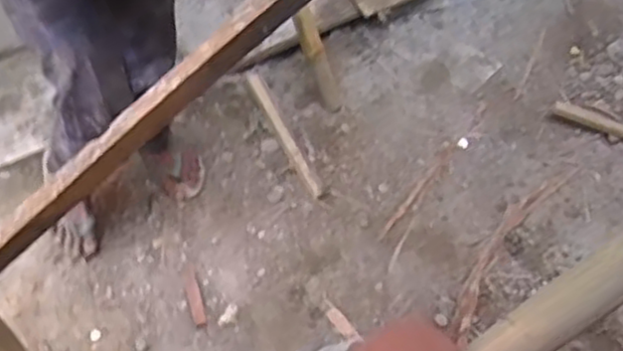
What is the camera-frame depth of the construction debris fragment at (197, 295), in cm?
160.1
